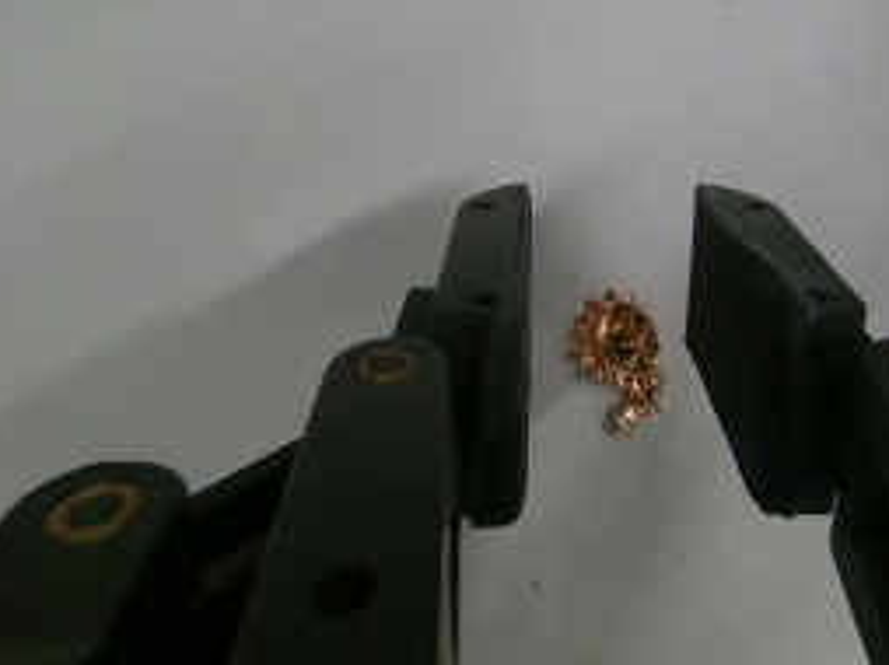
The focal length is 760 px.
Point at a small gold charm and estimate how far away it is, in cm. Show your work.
Pixel: (617, 358)
Endpoints: (591, 298), (650, 417)
Size in pixels = √((650 - 591)² + (417 - 298)²) = 133 px
True size ≈ 2.0 cm
Distance = focal length · true size / size in pixels = 760 · 2.0 / 133 = 11.4 cm
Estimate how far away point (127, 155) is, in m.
0.093
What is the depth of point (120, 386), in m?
0.088
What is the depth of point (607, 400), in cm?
11.5
